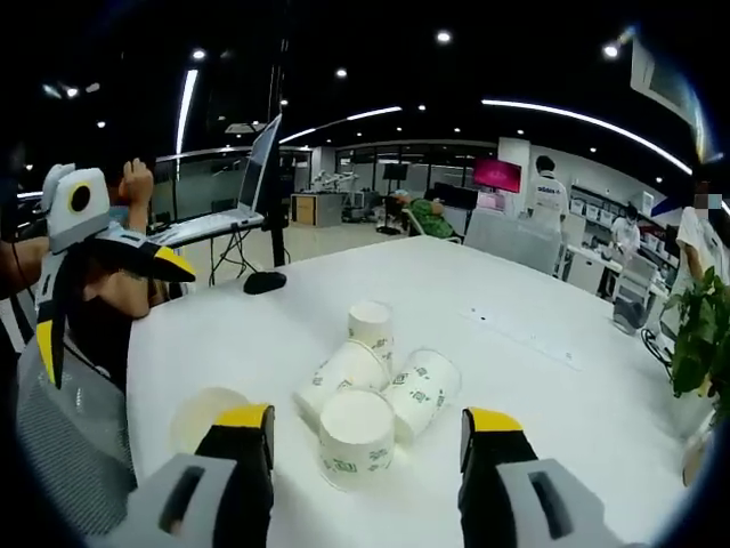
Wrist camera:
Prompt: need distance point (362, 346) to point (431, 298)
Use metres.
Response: 0.321 m.

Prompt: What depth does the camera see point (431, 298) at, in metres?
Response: 0.528 m.

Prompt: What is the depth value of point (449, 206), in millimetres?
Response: 4082 mm.

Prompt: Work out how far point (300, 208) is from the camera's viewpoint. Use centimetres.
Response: 486.9 cm.

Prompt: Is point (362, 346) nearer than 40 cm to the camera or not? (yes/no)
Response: Yes.

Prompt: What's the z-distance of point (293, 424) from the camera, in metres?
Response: 0.226 m.

